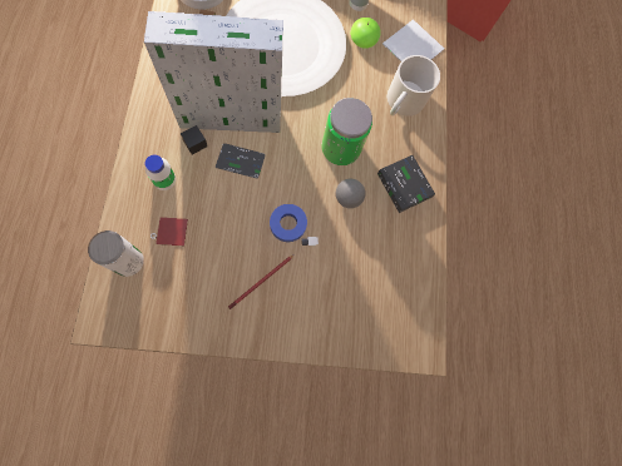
1. How far does the surface at x=108, y=98 sit from the surface at x=146, y=82?
1.020 m
2. Distance of the surface at x=208, y=348 from the lens?
0.882 m
3. Can you tell if the surface at x=141, y=75 is more than 1.9 m away from the camera?
no
4. At what distance from the camera does the surface at x=146, y=82 appear?
0.986 m
5. How far back from the lens is the surface at x=284, y=60?
1.015 m
6. which is nearer, the surface at x=147, y=221 or the surface at x=108, y=98
the surface at x=147, y=221
7. From this vantage point, how far off is the surface at x=411, y=53?
1.042 m
